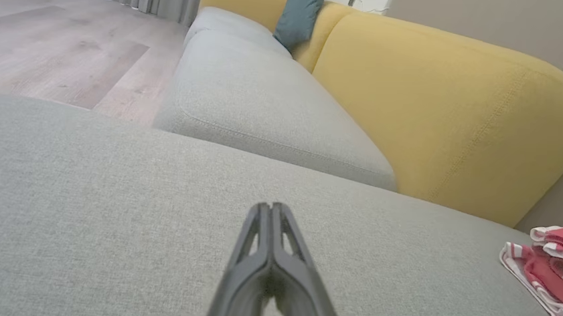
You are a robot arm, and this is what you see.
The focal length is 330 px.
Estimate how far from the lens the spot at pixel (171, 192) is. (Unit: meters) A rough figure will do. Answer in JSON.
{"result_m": 0.32}
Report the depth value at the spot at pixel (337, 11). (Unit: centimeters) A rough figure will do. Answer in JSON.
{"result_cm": 175}
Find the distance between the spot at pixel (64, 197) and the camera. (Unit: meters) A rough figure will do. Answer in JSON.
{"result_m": 0.26}
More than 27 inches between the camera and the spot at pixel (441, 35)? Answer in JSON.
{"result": true}
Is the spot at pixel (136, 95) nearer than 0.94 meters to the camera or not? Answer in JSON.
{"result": false}
